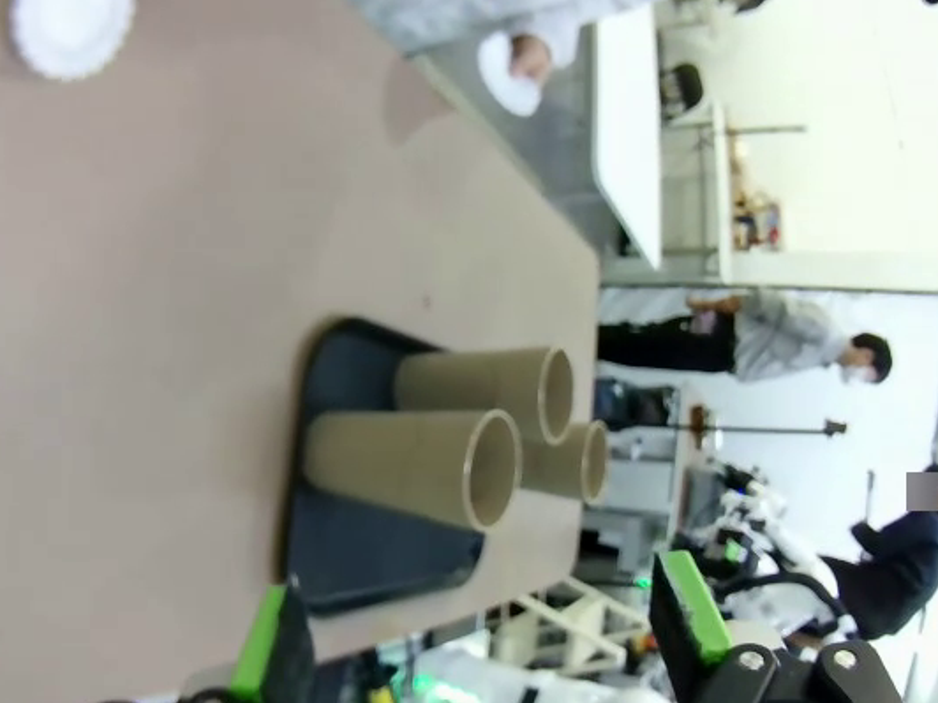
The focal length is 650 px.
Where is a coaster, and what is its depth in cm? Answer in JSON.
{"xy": [69, 23], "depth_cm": 31.6}
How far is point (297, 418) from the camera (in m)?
0.512
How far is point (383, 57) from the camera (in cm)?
60.5
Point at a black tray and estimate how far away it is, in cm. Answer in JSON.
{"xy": [355, 554], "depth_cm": 57.1}
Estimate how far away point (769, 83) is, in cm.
407.1
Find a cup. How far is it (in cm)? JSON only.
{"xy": [441, 466], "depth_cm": 43.6}
